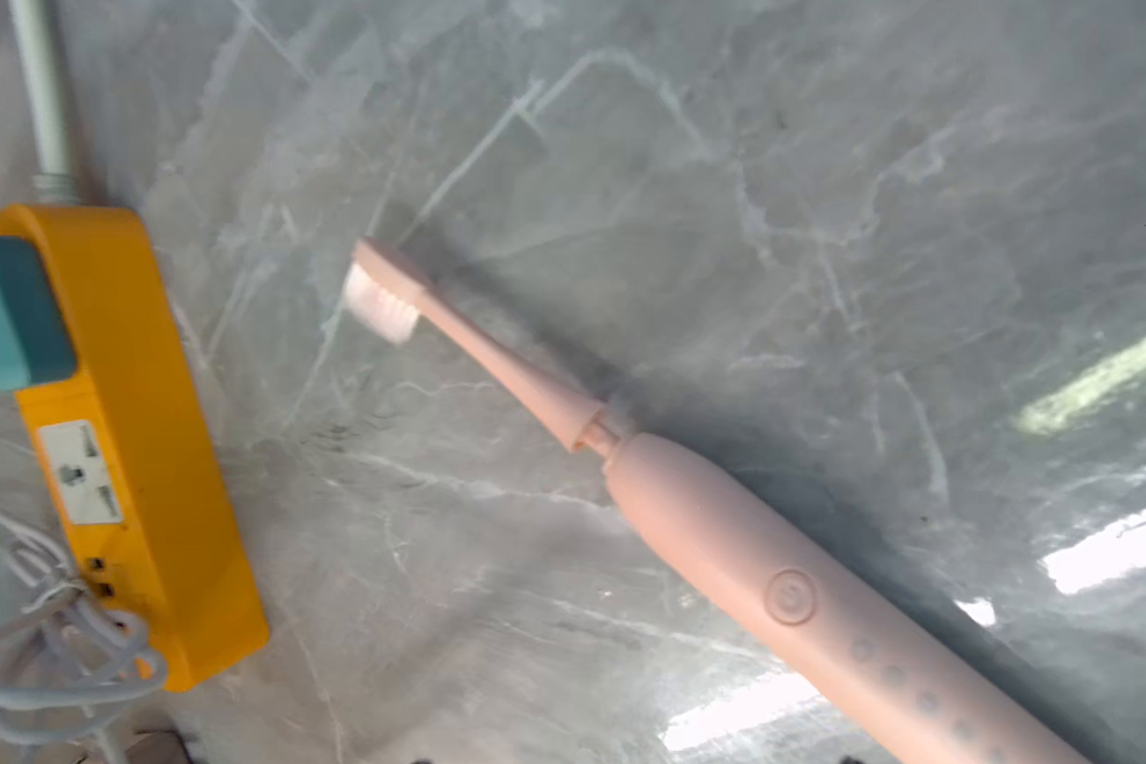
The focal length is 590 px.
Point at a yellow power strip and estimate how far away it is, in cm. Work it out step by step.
Pixel: (129, 452)
Endpoints: (38, 466), (202, 416)
Apparent size = √((202 - 38)² + (466 - 416)²) = 171 px
True size ≈ 5.8 cm
Distance = focal length × true size / apparent size = 590 × 5.8 / 171 = 20.0 cm
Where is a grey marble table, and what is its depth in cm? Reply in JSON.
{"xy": [999, 170], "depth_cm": 11.1}
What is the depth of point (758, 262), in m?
0.13
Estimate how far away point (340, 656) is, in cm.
22.4
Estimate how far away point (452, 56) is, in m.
0.15
